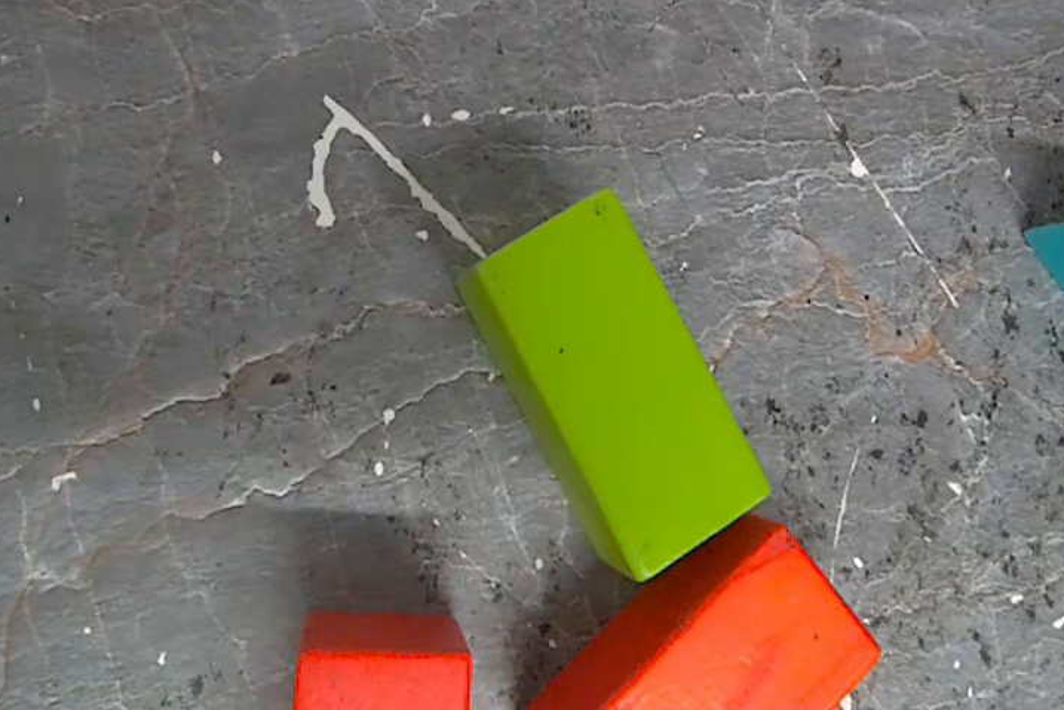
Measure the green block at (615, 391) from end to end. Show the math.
True span ≈ 6.0 cm
Edge pixels: (530, 231), (698, 546)
Apparent span = √((698 - 530)² + (546 - 231)²) = 357 px
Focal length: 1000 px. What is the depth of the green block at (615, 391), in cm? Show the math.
Distance = focal length · true span / apparent span = 1000 · 6.0 / 357 = 16.8 cm
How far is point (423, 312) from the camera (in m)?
0.204
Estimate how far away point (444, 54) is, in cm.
21.1
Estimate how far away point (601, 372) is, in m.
0.178
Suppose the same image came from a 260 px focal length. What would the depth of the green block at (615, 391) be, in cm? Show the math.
Distance = focal length · true span / apparent span = 260 · 6.0 / 357 = 4.4 cm
